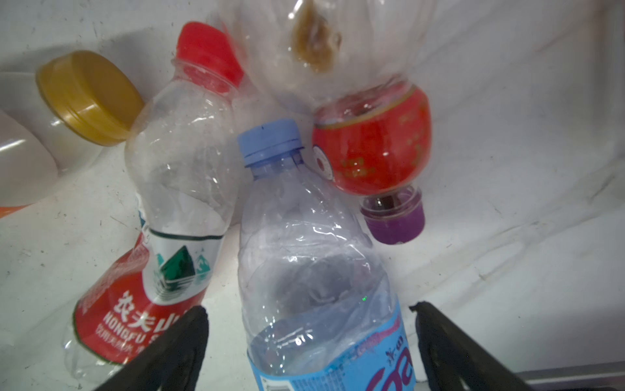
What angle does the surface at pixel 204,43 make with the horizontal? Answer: approximately 17°
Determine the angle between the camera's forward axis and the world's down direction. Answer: approximately 15°
